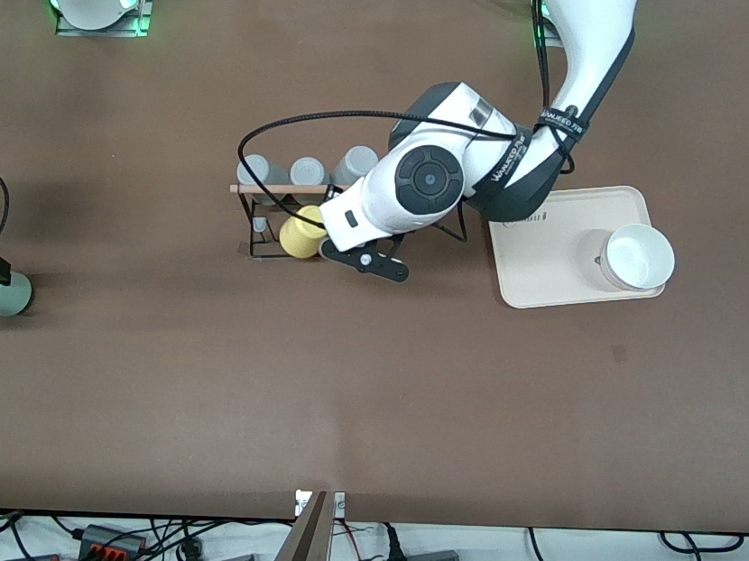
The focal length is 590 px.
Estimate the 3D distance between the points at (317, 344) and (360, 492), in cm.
25.4
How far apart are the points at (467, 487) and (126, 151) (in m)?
0.891
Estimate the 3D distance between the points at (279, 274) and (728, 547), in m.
0.870
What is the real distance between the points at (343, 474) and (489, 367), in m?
0.313
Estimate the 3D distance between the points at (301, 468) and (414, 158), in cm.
63.1
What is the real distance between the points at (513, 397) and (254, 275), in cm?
51.1
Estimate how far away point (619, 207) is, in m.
1.134
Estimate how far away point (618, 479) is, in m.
0.980
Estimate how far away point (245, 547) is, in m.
0.954
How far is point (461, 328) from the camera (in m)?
1.062
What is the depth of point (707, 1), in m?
1.292
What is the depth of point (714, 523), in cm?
96.0
